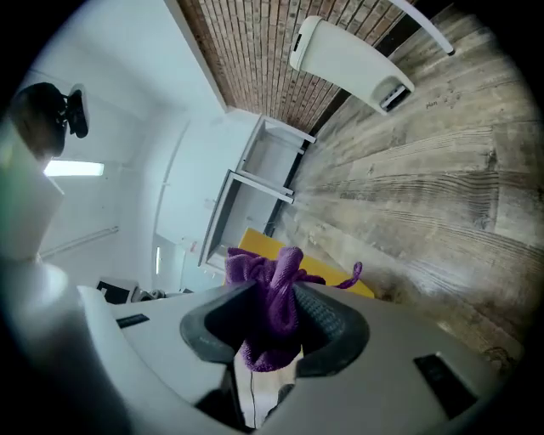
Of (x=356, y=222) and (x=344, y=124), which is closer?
(x=356, y=222)

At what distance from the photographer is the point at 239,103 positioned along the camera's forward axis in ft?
4.753

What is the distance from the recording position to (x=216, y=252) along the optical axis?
185.7 centimetres

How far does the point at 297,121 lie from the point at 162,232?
2965mm

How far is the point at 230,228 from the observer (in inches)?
82.84

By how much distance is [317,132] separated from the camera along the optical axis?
151.1cm

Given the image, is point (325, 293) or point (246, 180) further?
point (246, 180)

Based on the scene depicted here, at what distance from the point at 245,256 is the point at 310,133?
2.047 m

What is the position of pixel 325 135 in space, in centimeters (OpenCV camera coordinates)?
(48.0, -82.3, 108.2)

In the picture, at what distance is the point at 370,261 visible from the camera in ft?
0.863

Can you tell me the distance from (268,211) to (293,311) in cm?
204.2

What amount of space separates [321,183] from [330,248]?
469 millimetres

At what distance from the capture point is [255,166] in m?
1.914

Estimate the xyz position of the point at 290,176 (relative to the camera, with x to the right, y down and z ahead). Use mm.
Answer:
(231, -701, 2012)

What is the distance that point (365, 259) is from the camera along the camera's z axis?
0.910 feet

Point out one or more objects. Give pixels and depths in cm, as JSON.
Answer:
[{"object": "cloth", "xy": [270, 297], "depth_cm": 9.4}]

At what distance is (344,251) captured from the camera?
367mm

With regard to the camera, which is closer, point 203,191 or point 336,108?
point 336,108
